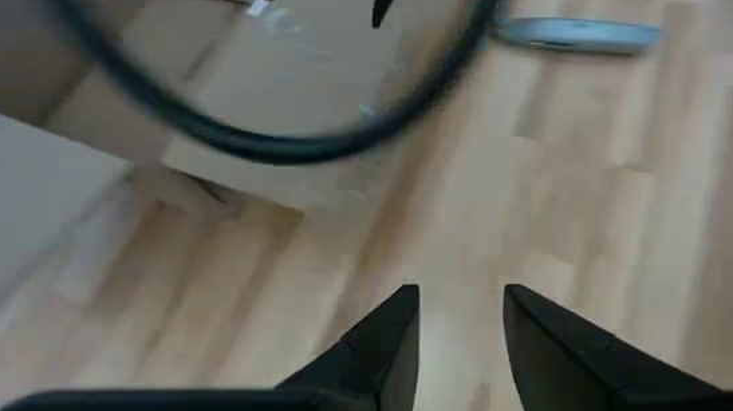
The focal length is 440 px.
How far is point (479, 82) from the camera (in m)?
0.437
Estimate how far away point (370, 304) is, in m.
0.364
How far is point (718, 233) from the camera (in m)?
0.354
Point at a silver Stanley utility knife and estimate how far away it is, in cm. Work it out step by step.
Pixel: (555, 34)
Opposite edges: (493, 29), (655, 41)
Span in the image = √((655 - 493)² + (41 - 29)²) = 162 px
True span ≈ 15.8 cm
Depth = focal length × true span / span in the image = 440 × 15.8 / 162 = 42.9 cm
